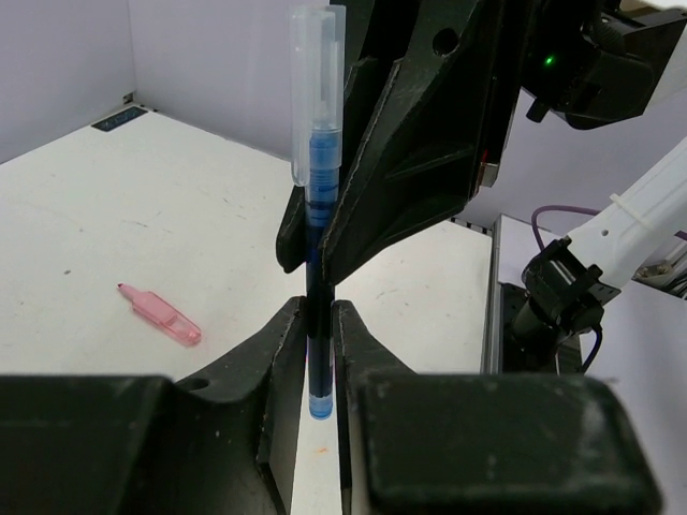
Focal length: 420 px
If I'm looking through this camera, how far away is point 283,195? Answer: 67.4 cm
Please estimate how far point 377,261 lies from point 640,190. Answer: 31.8 cm
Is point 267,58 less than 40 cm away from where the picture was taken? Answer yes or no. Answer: No
